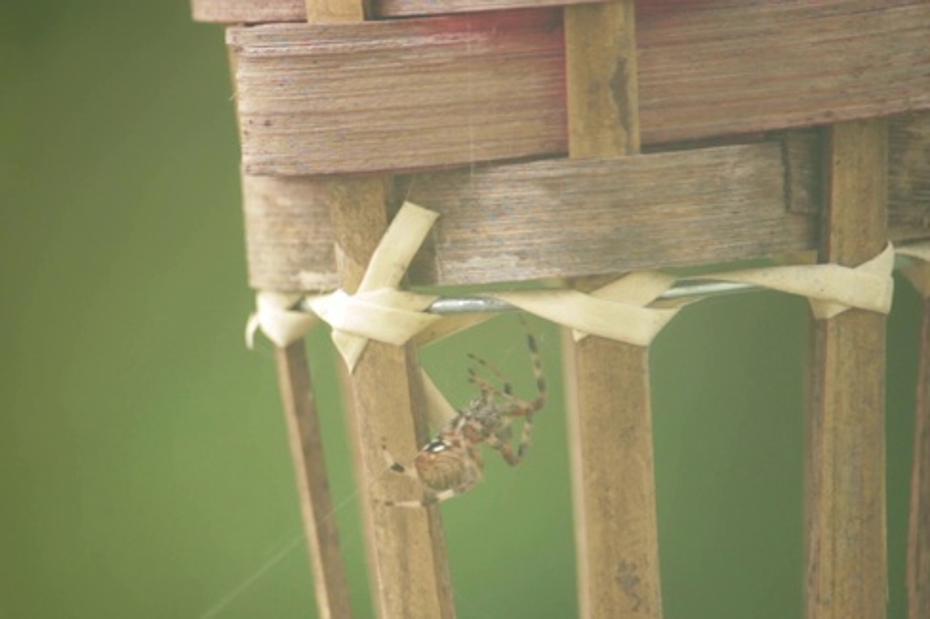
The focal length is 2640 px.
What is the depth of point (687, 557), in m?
0.408
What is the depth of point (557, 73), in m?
0.300
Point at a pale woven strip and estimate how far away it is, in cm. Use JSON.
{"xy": [826, 284], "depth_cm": 30.4}
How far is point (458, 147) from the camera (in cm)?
30.2
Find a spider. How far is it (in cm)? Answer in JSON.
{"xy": [473, 431], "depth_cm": 33.2}
